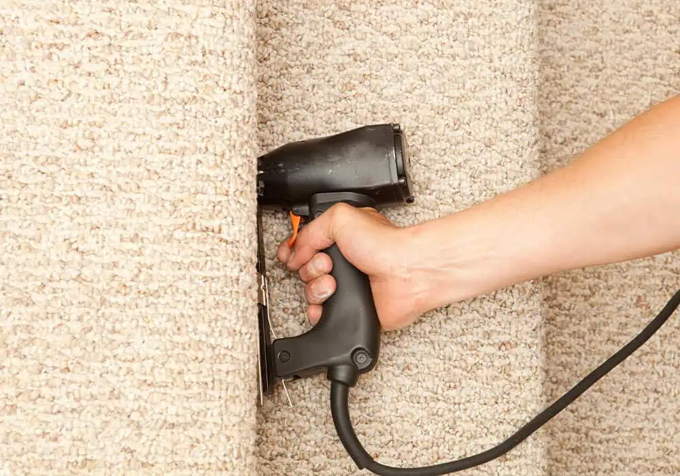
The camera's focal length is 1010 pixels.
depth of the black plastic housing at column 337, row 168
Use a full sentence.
The estimated depth of the black plastic housing at column 337, row 168 from the camera is 0.727 m.
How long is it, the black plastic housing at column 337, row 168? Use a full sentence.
The estimated length of the black plastic housing at column 337, row 168 is 0.110 m.
